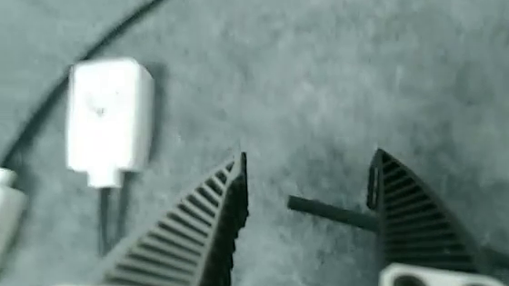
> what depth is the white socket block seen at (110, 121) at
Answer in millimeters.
177mm
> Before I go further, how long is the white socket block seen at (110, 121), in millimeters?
56mm
